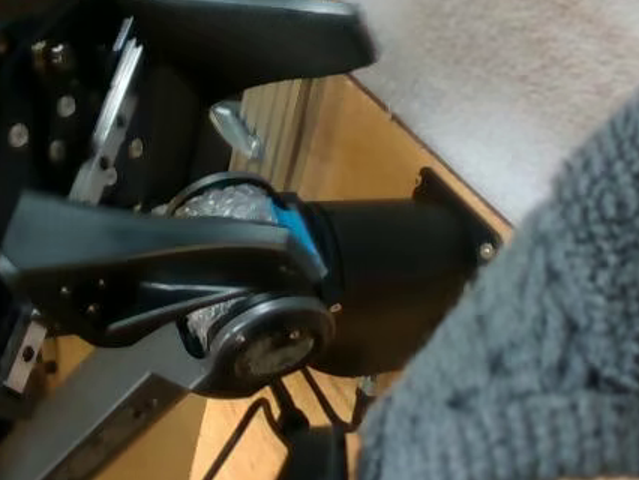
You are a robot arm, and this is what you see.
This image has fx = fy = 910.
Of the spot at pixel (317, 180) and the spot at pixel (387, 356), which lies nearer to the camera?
the spot at pixel (387, 356)

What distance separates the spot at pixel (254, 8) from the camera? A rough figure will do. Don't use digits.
eleven inches

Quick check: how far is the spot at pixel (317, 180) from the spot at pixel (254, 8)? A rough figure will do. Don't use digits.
thirteen inches

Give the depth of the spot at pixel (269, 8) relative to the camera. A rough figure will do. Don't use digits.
eleven inches

